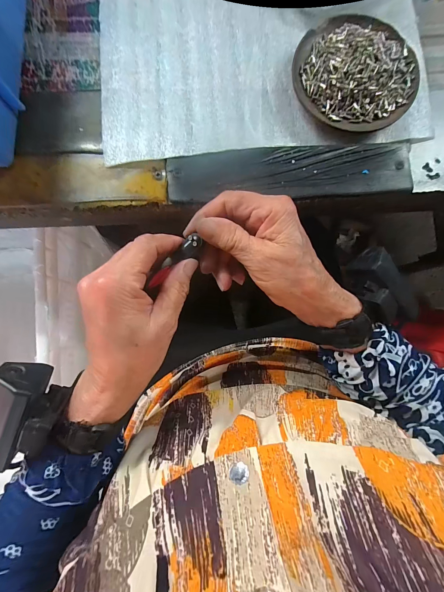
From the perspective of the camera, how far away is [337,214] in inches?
35.07

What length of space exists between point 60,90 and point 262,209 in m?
0.244

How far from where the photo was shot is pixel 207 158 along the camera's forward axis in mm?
241

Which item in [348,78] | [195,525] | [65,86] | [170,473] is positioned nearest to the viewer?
[195,525]

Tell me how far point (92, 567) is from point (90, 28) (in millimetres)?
444

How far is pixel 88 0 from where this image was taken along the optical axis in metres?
0.266

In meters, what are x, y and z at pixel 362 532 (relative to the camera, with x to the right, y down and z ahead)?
(0.073, 0.123, 0.136)

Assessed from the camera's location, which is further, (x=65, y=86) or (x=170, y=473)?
(x=65, y=86)

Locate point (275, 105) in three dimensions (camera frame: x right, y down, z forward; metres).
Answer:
(0.053, -0.188, 0.257)

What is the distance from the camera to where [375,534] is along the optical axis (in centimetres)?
13.3

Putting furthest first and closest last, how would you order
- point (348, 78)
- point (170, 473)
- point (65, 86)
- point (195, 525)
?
point (65, 86), point (348, 78), point (170, 473), point (195, 525)

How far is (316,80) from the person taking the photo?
0.243 meters

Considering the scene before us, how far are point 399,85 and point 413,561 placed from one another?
1.143 ft

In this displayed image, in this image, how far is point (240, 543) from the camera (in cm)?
14.2

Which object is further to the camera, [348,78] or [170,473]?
[348,78]

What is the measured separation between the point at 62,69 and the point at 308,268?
31.0cm

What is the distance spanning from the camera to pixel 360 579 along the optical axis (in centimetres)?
11.9

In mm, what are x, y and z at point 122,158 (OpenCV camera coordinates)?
(-92, -129, 243)

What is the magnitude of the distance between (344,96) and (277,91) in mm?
63

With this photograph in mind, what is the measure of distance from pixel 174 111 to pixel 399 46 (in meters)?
0.221

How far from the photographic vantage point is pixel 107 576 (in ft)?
0.464

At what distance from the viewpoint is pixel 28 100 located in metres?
0.251

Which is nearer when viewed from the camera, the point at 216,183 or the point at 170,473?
the point at 170,473
